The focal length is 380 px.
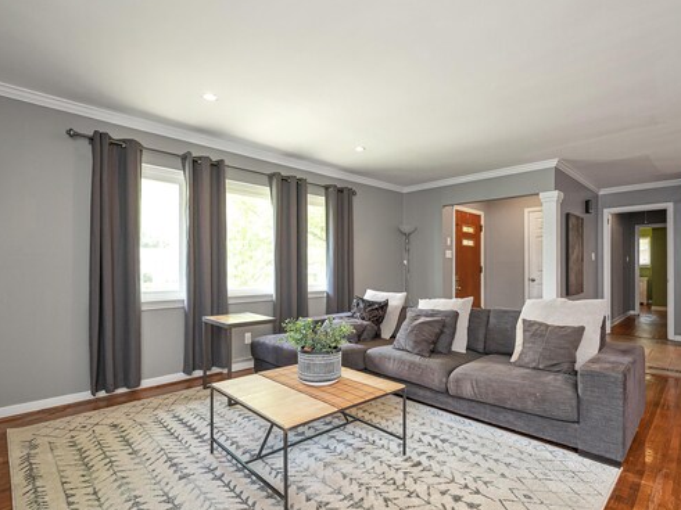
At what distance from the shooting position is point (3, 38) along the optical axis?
2.43m

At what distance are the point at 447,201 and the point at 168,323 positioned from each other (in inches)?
166

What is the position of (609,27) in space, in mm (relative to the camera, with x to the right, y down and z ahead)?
(1521, -1287, 2044)

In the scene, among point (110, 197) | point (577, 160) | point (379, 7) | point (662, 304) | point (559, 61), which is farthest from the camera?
point (662, 304)

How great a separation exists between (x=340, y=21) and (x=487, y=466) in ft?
8.76

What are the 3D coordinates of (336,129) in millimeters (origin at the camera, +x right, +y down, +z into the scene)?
(-29, -1258, 3801)

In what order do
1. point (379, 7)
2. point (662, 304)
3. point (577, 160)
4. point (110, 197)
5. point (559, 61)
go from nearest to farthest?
point (379, 7)
point (559, 61)
point (110, 197)
point (577, 160)
point (662, 304)

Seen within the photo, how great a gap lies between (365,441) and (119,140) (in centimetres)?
328

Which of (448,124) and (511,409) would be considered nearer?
(511,409)

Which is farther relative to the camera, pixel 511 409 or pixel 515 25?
pixel 511 409

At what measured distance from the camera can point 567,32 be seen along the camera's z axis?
2110mm

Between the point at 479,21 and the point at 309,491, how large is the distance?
2.68 metres

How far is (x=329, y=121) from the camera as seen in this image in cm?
358

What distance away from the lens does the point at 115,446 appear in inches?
99.8

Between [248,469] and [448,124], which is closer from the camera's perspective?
[248,469]

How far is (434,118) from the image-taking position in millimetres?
3434

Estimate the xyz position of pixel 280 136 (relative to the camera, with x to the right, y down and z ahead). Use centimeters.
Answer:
(-61, -125, 404)

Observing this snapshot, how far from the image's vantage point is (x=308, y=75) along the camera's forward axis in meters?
2.73

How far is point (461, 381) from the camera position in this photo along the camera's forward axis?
2.73 metres

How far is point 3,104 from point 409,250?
16.9 ft

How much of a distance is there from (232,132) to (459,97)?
7.48 feet

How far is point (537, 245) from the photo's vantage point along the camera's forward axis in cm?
629

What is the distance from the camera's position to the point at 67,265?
131 inches
